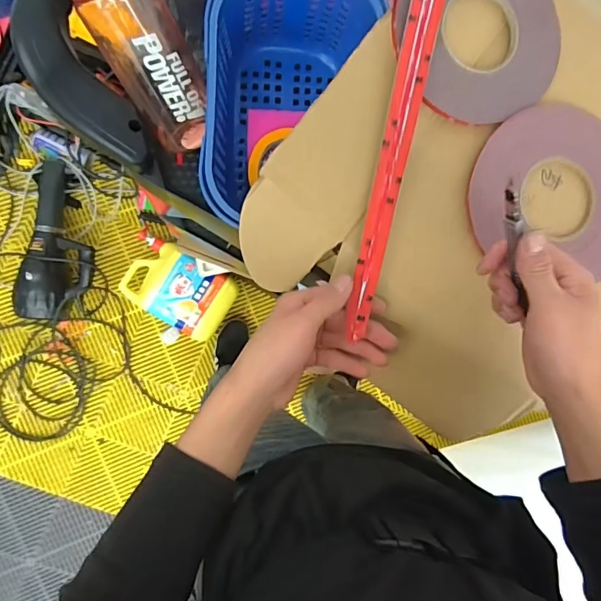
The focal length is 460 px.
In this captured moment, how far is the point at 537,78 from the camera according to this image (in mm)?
450

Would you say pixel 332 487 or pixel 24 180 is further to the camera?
pixel 24 180

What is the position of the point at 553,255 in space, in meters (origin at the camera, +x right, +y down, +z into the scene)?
(0.196, -0.035, 0.360)

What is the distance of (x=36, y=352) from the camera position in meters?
1.240

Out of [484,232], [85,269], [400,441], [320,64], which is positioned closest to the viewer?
[484,232]

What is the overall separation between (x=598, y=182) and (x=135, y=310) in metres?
1.137

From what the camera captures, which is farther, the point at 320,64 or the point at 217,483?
the point at 320,64

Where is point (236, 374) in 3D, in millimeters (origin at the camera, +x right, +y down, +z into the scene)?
(-51, 59, 365)

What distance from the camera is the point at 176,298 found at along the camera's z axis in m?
1.184

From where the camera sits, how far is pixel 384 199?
1.368 feet

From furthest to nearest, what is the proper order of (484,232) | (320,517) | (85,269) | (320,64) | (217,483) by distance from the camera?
(85,269), (320,64), (484,232), (217,483), (320,517)

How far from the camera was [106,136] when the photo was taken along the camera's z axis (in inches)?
17.42

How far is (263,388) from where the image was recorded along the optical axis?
364mm

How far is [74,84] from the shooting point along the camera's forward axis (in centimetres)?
41.1

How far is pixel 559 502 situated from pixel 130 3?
1.791 feet

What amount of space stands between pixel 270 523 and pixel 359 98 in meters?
0.365

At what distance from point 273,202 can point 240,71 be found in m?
0.203

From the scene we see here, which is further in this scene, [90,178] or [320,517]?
[90,178]

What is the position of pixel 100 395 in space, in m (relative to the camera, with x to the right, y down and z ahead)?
(-0.559, 0.265, 1.278)

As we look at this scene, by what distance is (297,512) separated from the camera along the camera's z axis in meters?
0.351

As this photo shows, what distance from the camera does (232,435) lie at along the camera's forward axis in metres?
0.363

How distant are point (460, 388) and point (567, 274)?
0.522 ft

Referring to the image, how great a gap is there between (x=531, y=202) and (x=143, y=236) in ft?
3.405
